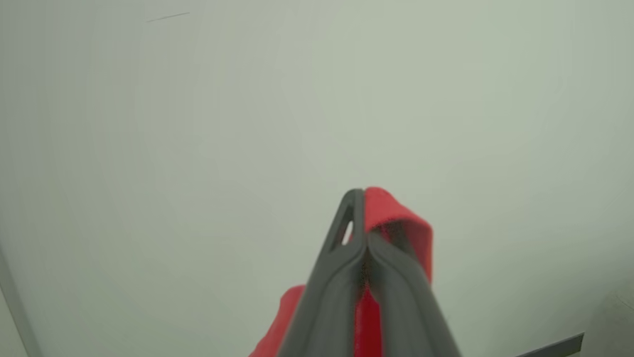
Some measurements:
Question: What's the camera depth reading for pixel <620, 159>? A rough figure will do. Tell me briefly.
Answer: Roughly 67 centimetres from the viewpoint.

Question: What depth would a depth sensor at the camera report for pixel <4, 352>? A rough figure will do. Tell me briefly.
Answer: Depth: 56 centimetres.

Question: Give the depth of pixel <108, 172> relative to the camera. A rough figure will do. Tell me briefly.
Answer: The depth is 65 centimetres.

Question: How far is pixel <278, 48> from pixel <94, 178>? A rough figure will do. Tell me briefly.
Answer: I'd say 39 centimetres.

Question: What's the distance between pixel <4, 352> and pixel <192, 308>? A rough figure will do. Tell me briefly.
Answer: It's about 27 centimetres.

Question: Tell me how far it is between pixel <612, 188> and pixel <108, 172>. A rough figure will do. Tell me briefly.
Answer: approx 103 centimetres

